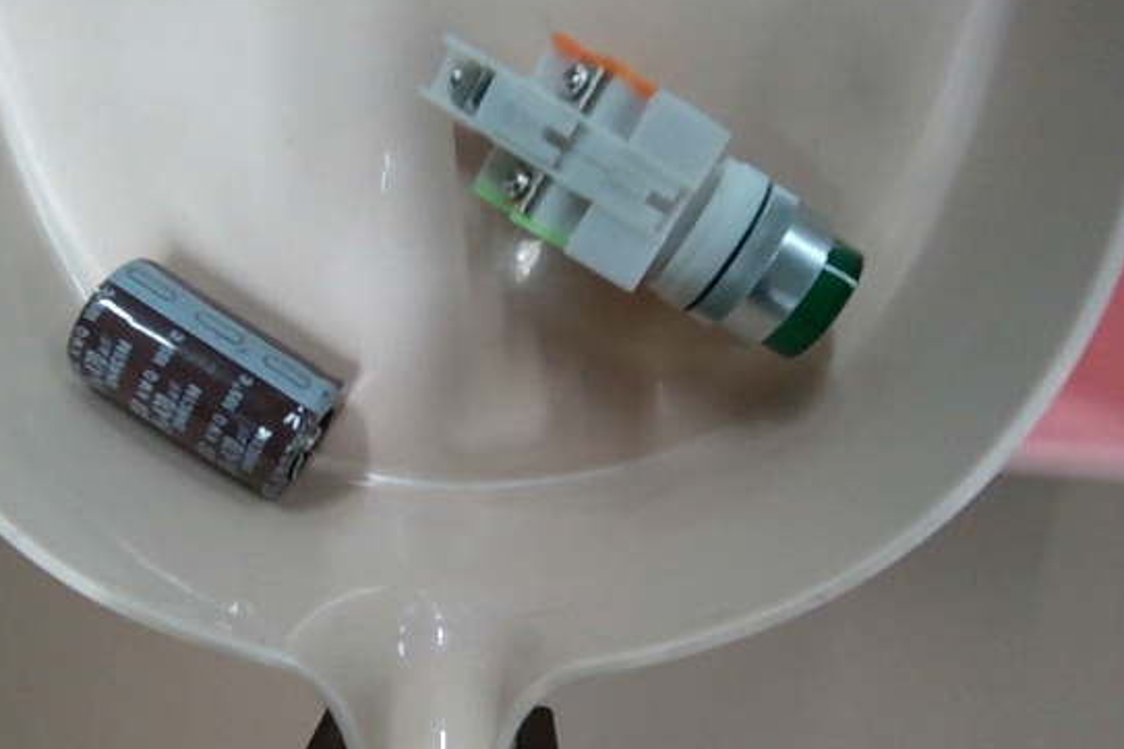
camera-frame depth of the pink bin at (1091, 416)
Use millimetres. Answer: About 247 mm from the camera.
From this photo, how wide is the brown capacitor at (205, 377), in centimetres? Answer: The brown capacitor at (205, 377): about 3.4 cm.
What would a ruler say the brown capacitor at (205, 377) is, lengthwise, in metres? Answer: Best guess, 0.062 m.
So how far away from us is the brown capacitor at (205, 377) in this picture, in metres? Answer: Approximately 0.189 m.
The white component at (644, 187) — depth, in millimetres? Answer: The depth is 177 mm.
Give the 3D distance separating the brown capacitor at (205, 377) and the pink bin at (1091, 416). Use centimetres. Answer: 26.1 cm
